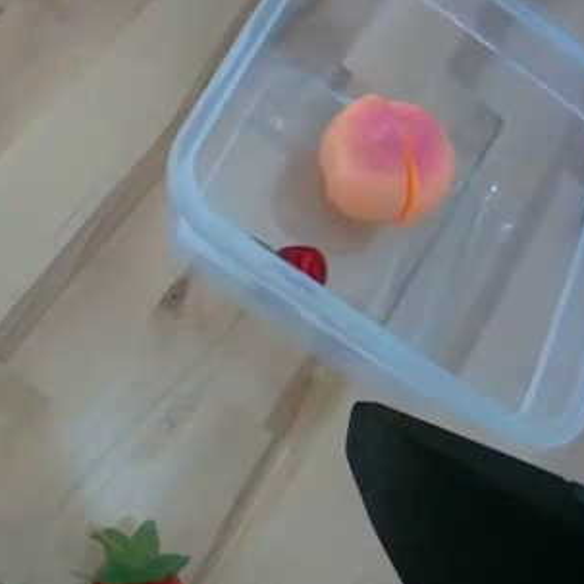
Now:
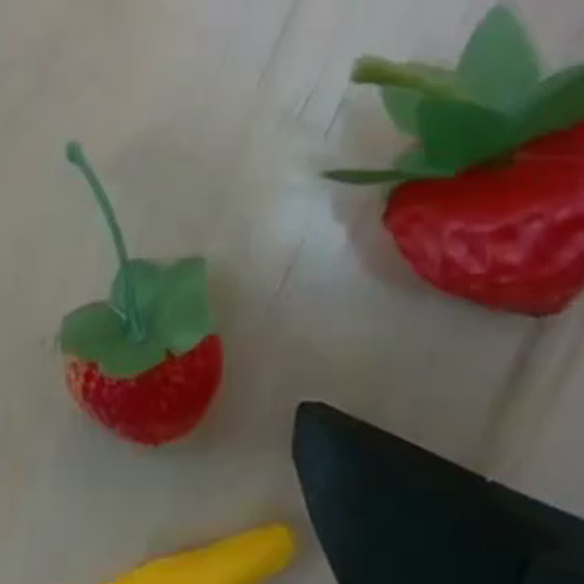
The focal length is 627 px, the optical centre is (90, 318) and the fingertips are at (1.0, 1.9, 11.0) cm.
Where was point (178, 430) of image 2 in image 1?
out of view
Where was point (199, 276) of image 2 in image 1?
out of view
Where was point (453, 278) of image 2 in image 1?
out of view
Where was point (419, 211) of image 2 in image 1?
out of view
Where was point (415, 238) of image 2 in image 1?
out of view
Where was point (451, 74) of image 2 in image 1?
[127, 542]
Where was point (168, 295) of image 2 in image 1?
out of view
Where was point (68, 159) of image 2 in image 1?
out of view
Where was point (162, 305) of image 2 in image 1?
out of view
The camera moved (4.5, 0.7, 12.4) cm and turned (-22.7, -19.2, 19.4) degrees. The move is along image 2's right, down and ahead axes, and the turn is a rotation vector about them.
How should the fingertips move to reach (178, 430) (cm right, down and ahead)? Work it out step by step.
Match in image 1: out of view, so can't triangulate
Estimated depth: about 10.5 cm
Right of the camera = (x - centre x) * depth / focal length = (178 - 90) * 10.5 / 627 = 1.5 cm
Down from the camera = (y - centre y) * depth / focal length = (430 - 318) * 10.5 / 627 = 1.9 cm
From the fingertips = (right, down, depth) - fingertips = (1.5, 1.9, 10.5) - (1.0, 1.9, 11.0) = (0.5, 0.0, -0.5) cm
Is that point where the fingertips would close? yes
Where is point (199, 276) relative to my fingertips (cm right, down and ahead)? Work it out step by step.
Match in image 1: out of view, so can't triangulate
Estimated depth: about 10.6 cm
Right of the camera = (x - centre x) * depth / focal length = (199 - 90) * 10.6 / 627 = 1.8 cm
Down from the camera = (y - centre y) * depth / focal length = (276 - 318) * 10.6 / 627 = -0.7 cm
From the fingertips = (right, down, depth) - fingertips = (1.8, -0.7, 10.6) - (1.0, 1.9, 11.0) = (0.8, -2.6, -0.4) cm
Is that point where the fingertips would close? no
